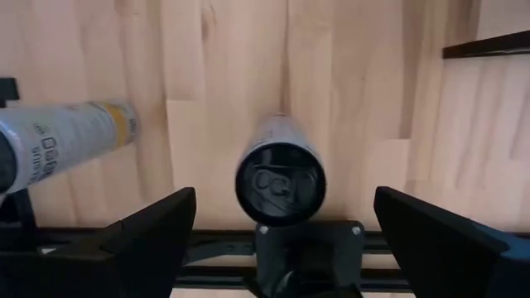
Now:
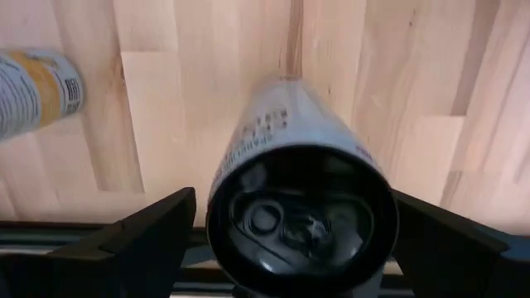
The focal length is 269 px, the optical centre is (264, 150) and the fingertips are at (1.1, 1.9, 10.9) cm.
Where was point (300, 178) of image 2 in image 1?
[279, 160]
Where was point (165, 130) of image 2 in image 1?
[194, 154]
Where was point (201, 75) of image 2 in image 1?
[221, 115]
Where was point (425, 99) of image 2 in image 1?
[379, 128]
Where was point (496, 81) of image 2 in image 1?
[427, 114]
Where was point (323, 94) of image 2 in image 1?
[307, 126]
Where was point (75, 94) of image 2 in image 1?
[134, 129]
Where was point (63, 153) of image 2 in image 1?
[118, 173]
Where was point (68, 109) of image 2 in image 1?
[129, 139]
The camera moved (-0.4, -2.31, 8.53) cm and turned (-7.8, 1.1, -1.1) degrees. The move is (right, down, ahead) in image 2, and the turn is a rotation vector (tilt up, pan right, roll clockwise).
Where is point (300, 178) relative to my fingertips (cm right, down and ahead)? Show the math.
Same point in image 1: (279, 160)
Lens distortion: small
Corrected for the turn = (279, 160) rotated by (7.8, -1.1, 1.1) degrees = (274, 124)
Disparity in y = 124 - 178 = -54 px
Pixels from centre = 124 - 150 = -26 px
Depth = (focal length * move down - pixels from centre * move ahead) / disparity = (269 * (-2.31) - (-26) * 8.53) / (-54) = (-621.39 - (-221.78)) / (-54) = -399.61 / (-54) = 7.4 cm
Right of the camera = (x - centre x) * depth / focal length = (300 - 264) * 7.4 / 269 = 1.0 cm
Down from the camera = (y - centre y) * depth / focal length = (178 - 150) * 7.4 / 269 = 0.8 cm
Offset = (right, down, depth) - fingertips = (1.0, 0.8, 7.4) - (1.1, 1.9, 10.9) = (-0.1, -1.1, -3.5) cm
Between the fingers? no
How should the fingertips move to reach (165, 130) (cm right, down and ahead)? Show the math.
Same point in image 1: (194, 154)
Lens distortion: small
Corrected for the turn = (194, 154) rotated by (7.8, -1.1, 1.1) degrees = (188, 116)
Disparity in x = 188 - 165 = 23 px
Pixels from centre = 188 - 264 = -76 px
Depth = (focal length * move right - pixels from centre * move ahead) / disparity = (269 * (-0.4) - (-76) * 8.53) / 23 = (-107.6 - (-648.28)) / 23 = 540.68 / 23 = 23.5 cm
Right of the camera = (x - centre x) * depth / focal length = (165 - 264) * 23.5 / 269 = -8.6 cm
Down from the camera = (y - centre y) * depth / focal length = (130 - 150) * 23.5 / 269 = -1.7 cm
Offset = (right, down, depth) - fingertips = (-8.6, -1.7, 23.5) - (1.1, 1.9, 10.9) = (-9.7, -3.6, 12.6) cm
Between the fingers? no
